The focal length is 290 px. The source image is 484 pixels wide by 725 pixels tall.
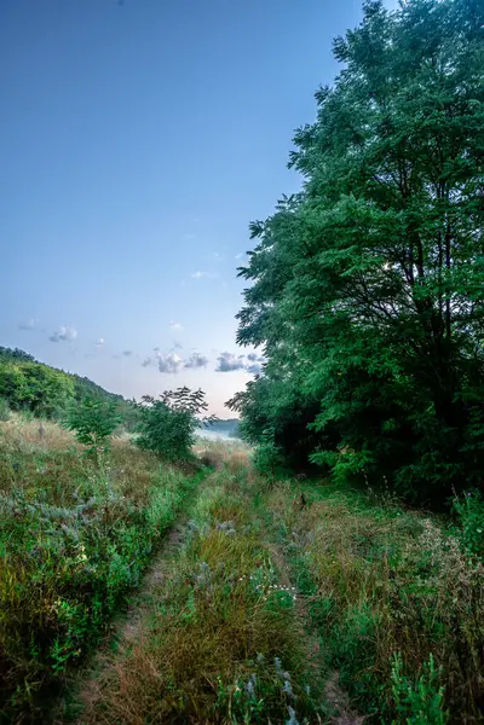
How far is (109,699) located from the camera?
8.00ft

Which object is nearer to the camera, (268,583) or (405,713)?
(405,713)

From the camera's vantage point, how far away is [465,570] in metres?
2.86

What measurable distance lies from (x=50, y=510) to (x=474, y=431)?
785cm

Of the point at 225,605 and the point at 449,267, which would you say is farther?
the point at 449,267

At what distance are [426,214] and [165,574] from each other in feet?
26.7

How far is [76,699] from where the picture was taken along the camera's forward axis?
2.54 m

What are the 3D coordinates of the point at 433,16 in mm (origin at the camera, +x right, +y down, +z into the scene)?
(4744, -8575, 7219)

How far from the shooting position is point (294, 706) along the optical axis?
2391mm

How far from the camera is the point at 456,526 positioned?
217 inches

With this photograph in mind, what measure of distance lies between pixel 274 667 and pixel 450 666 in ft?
4.86

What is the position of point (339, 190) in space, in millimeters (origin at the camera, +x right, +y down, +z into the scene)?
(2291, -4055, 6863)

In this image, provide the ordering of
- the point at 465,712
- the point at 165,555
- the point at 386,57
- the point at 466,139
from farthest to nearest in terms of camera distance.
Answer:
the point at 386,57 > the point at 466,139 > the point at 165,555 > the point at 465,712

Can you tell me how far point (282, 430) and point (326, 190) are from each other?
7.86 metres

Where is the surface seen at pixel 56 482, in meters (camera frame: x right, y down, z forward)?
(-4.11, 2.66, 6.46)

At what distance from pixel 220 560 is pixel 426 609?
2.72 meters

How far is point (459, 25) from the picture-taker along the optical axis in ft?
23.3

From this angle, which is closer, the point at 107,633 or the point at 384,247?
the point at 107,633

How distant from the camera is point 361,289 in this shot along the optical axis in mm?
7332

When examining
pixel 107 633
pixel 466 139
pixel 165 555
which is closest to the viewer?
pixel 107 633

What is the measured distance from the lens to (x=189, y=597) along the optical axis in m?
3.50

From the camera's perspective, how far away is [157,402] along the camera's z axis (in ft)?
51.0

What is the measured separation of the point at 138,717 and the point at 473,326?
8.80 metres
